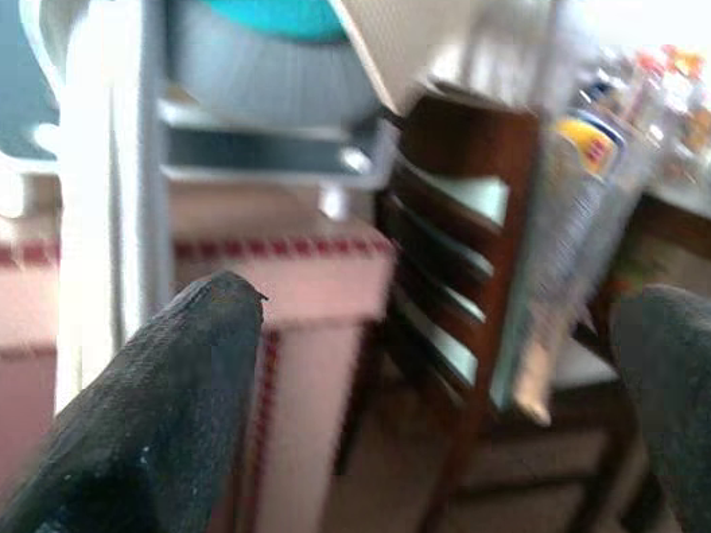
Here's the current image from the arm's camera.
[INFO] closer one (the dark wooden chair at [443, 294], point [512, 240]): point [512, 240]
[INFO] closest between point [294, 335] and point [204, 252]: point [204, 252]
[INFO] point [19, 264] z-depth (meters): 0.39
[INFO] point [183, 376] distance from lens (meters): 0.07
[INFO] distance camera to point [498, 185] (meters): 0.62
